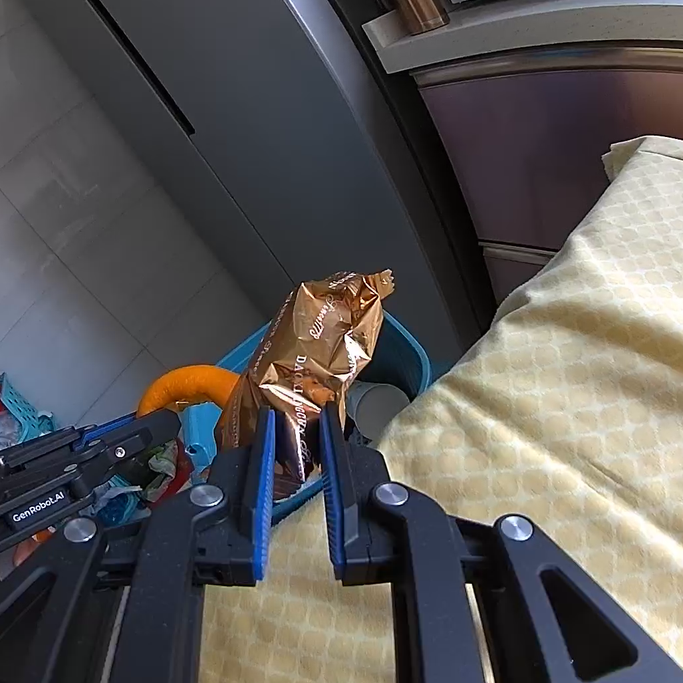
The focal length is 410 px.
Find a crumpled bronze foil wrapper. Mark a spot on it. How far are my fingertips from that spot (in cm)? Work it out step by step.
Where the fingertips would meet: pixel (296, 430), depth: about 12.9 cm
Crumpled bronze foil wrapper: pixel (318, 350), depth: about 13.8 cm
Forward = object depth - fingertip depth = 13.8 - 12.9 = 0.9 cm
Right of the fingertips: about 0.7 cm
Down from the fingertips: about -2.5 cm
Distance = sqrt(forward^2 + right^2 + down^2) = sqrt(0.9^2 + 0.7^2 + (-2.5)^2) = 2.7 cm
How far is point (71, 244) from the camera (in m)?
1.18
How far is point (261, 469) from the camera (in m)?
0.09
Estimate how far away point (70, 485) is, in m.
0.15
